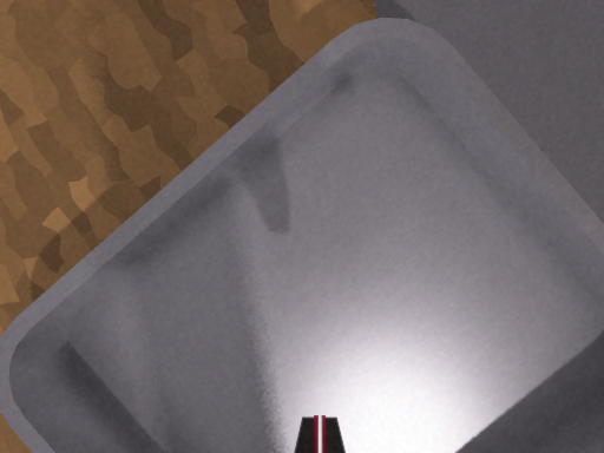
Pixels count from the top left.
[INFO] lateral correction for point x=53, y=197: Left.
[INFO] side shift to align with the bin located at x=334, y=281: Right: 0.3 in.
[INFO] point x=336, y=355 L-R distance from jaws: Right: 0.4 in.
[INFO] L/R of point x=273, y=44 w.r.t. gripper: Left.
